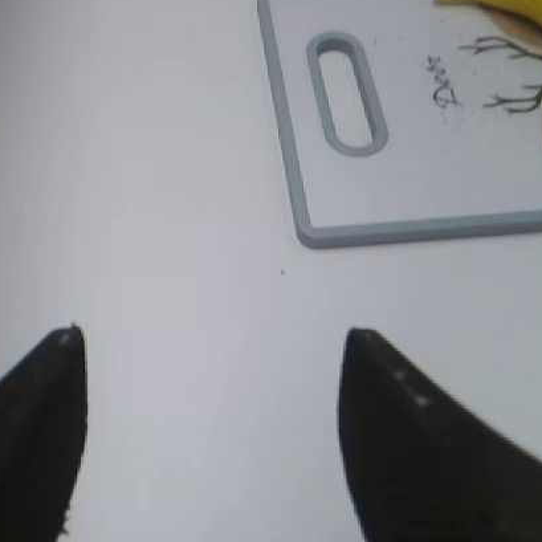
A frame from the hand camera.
Quick one: lateral offset from the jaws to the cutting board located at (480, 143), in mm? Format: JSON Positive means left.
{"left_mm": -172}
From the fingertips, how far forward (along the gripper axis) is the cutting board, in mm? Format: JSON
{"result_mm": 297}
